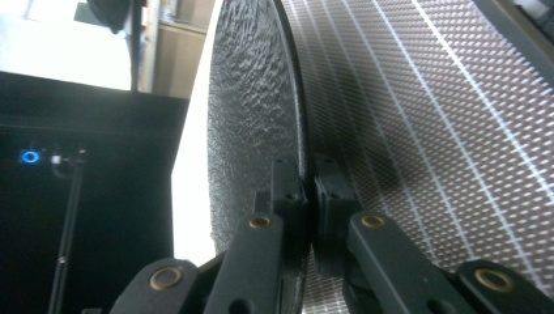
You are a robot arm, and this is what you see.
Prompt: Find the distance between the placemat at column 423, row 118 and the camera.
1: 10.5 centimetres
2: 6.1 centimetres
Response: 1: 10.5 centimetres

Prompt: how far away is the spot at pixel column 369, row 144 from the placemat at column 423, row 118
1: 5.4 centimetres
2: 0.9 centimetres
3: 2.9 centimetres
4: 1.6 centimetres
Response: 3: 2.9 centimetres

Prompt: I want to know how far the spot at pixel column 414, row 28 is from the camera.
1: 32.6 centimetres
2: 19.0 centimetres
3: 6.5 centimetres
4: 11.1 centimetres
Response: 4: 11.1 centimetres

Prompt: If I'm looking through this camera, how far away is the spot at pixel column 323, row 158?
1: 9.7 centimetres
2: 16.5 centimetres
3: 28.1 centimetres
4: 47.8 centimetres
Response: 1: 9.7 centimetres

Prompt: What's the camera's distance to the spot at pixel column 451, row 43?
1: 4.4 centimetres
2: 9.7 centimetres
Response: 2: 9.7 centimetres

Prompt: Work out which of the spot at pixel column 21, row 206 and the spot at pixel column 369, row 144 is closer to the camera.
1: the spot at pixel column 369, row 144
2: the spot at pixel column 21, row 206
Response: 1: the spot at pixel column 369, row 144

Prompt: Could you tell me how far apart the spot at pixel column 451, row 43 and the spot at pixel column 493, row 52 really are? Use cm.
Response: 1.5 centimetres

